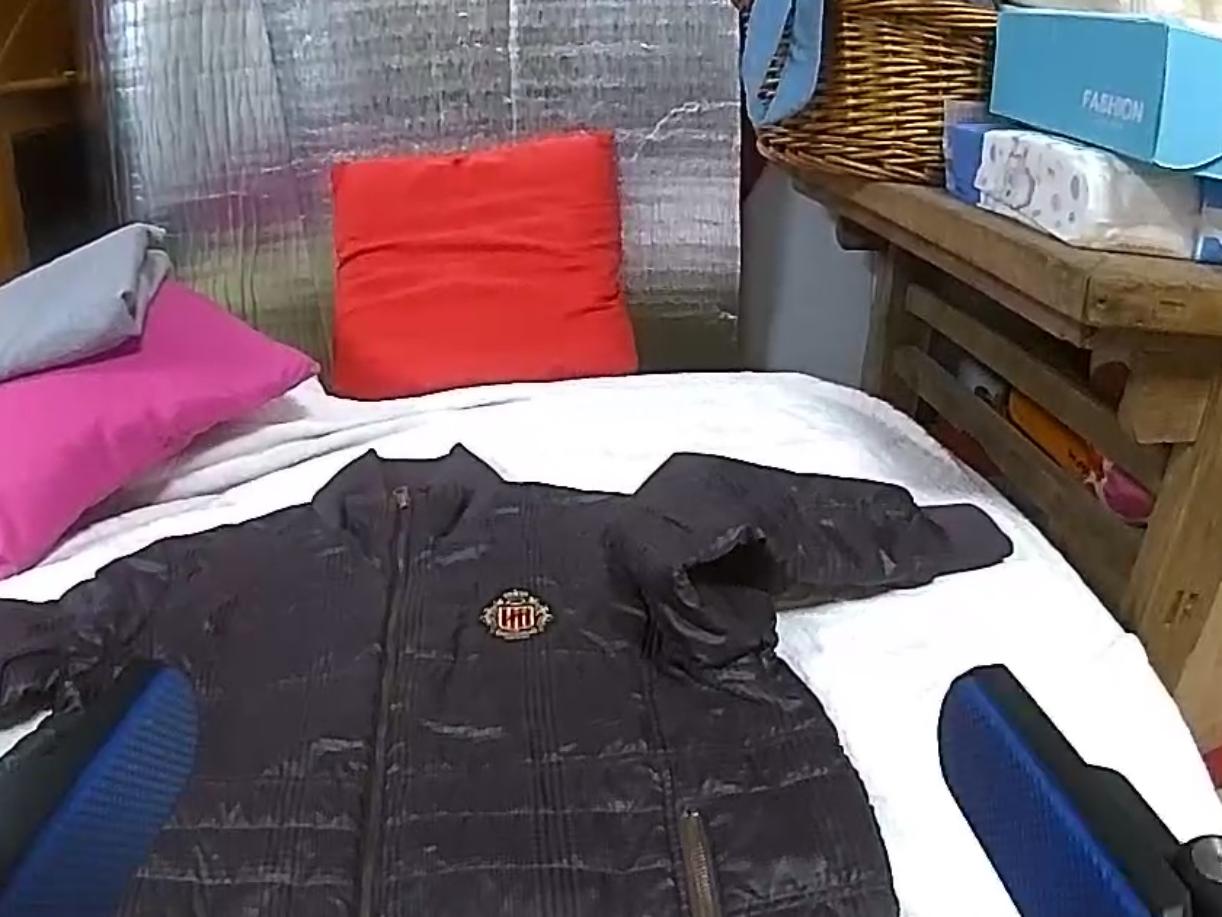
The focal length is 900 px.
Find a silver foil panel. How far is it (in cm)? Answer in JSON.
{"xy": [426, 61], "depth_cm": 122.9}
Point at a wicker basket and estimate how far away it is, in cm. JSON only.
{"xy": [879, 76], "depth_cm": 85.4}
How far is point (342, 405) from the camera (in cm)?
101.7
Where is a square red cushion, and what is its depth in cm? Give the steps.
Location: (482, 264)
Edges: (333, 281), (623, 250)
Size in pixels = √((623 − 333)² + (281 − 250)²) = 292 px
Real size ≈ 40.1 cm
Depth = focal length × real size ÷ size in pixels = 900 × 40.1 ÷ 292 = 123.6 cm
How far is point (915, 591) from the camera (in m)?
0.638
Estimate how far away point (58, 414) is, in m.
0.736
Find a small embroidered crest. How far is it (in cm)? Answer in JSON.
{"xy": [515, 614], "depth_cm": 61.7}
